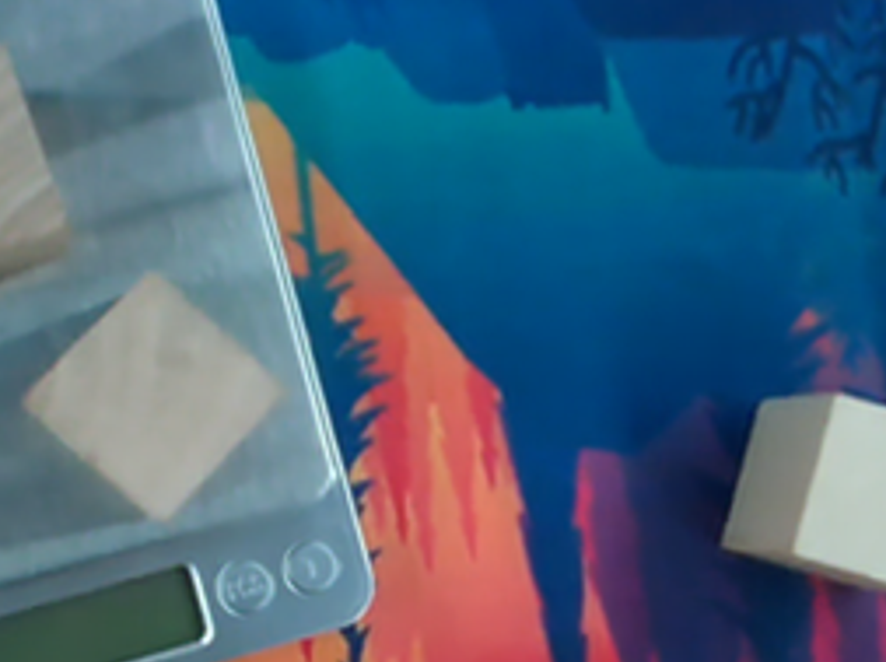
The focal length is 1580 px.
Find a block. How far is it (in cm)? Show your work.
Location: (863, 474)
Endpoints: (835, 575), (880, 405)
Size in pixels = √((880 − 835)² + (575 − 405)²) = 176 px
True size ≈ 3.1 cm
Depth = focal length × true size / size in pixels = 1580 × 3.1 / 176 = 27.8 cm
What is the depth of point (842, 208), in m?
0.311
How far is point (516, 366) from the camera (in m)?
0.303
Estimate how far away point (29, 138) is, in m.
0.245
